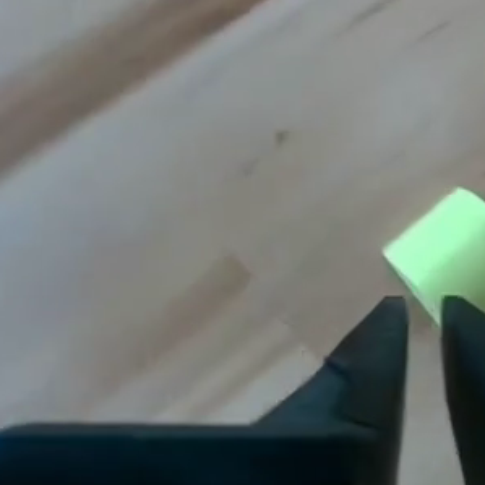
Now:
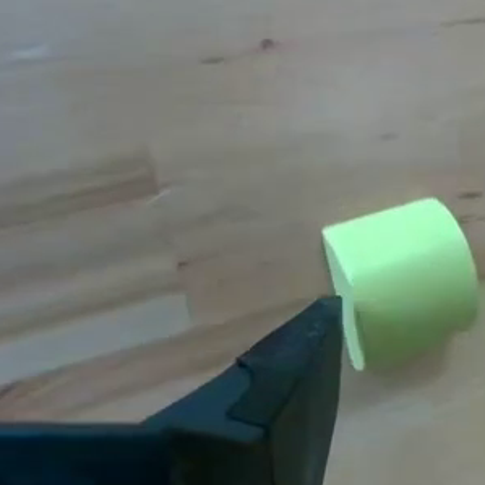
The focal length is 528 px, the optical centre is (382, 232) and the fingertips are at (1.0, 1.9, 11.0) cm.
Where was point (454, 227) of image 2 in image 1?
out of view
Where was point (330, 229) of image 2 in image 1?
[388, 250]
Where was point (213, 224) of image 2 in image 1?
[298, 285]
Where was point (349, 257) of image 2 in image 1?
[411, 268]
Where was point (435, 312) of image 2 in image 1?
out of view
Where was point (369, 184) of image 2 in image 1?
[401, 199]
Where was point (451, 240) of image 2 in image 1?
out of view
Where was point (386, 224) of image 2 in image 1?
[430, 229]
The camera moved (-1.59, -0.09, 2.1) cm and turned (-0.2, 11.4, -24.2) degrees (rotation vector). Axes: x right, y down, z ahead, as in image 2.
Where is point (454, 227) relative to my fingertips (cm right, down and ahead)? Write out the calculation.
Match in image 1: out of view, so can't triangulate
Depth ≈ 11.8 cm
Right of the camera = (x - centre x) × depth / focal length = (454 - 382) × 11.8 / 528 = 1.6 cm
Down from the camera = (y - centre y) × depth / focal length = (227 - 232) × 11.8 / 528 = -0.1 cm
From the fingertips = (right, down, depth) - fingertips = (1.6, -0.1, 11.8) - (1.0, 1.9, 11.0) = (0.6, -2.0, 0.8) cm
Would closing now pinch that exact spot? maybe
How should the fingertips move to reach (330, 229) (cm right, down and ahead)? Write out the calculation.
Match in image 1: (388, 250)
Lens distortion: small
With the camera's turn undone = (388, 250) rotated by (0.2, -11.4, 24.2) degrees = (277, 227)
Parallax in x = 277 - 330 = -53 px
Pixels from centre = 277 - 382 = -105 px
Depth = (focal length × move right - pixels from centre × move ahead) / parallax = (528 × (-1.59) - (-105) × 2.1) / (-53) = (-839.52 - (-220.5)) / (-53) = -619.02 / (-53) = 11.7 cm
Right of the camera = (x - centre x) × depth / focal length = (330 - 382) × 11.7 / 528 = -1.2 cm
Down from the camera = (y - centre y) × depth / focal length = (229 - 232) × 11.7 / 528 = -0.1 cm
From the fingertips = (right, down, depth) - fingertips = (-1.2, -0.1, 11.7) - (1.0, 1.9, 11.0) = (-2.2, -2.0, 0.7) cm
Would closing now pinch that exact spot? maybe
